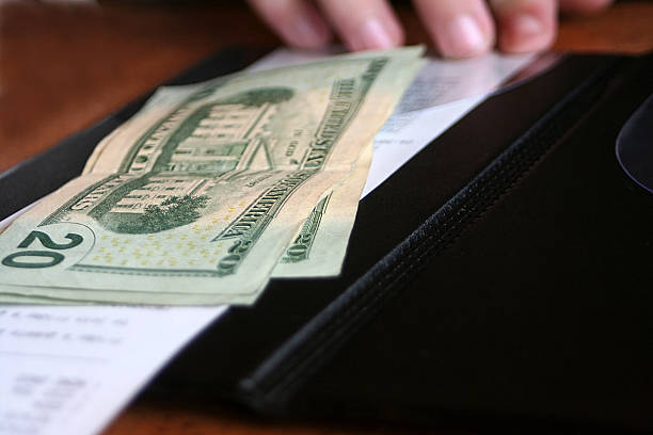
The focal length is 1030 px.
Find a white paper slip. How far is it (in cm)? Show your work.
Pixel: (420, 101)
Edge pixels: (250, 67), (534, 57)
Size in pixels = sqrt((534 - 250)^2 + (67 - 57)^2) = 284 px
True size: about 7.6 cm
Depth = focal length * true size / size in pixels = 1030 * 7.6 / 284 = 27.6 cm
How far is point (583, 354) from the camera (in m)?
0.168
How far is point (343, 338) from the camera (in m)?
0.175
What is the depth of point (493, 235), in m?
0.198
